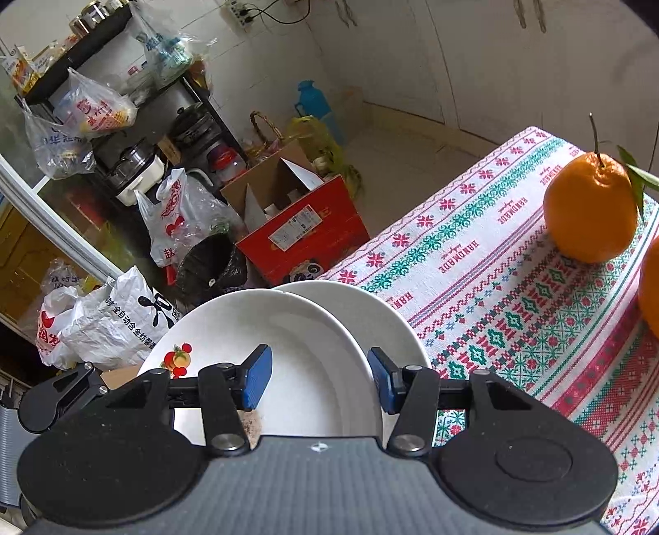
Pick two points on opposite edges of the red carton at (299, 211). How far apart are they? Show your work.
True span ≈ 29.7 cm
Edges: (241, 250), (344, 183)
Span in the image = sqrt((344 - 241)^2 + (250 - 183)^2) = 123 px
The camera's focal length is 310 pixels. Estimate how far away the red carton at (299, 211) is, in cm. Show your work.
Distance from the camera = focal length * true span / span in the image = 310 * 29.7 / 123 = 74.9 cm
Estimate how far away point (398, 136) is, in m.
1.310
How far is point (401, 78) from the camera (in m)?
1.054
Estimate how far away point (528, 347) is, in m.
0.164
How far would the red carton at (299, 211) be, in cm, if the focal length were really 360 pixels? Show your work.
Distance from the camera = focal length * true span / span in the image = 360 * 29.7 / 123 = 86.9 cm
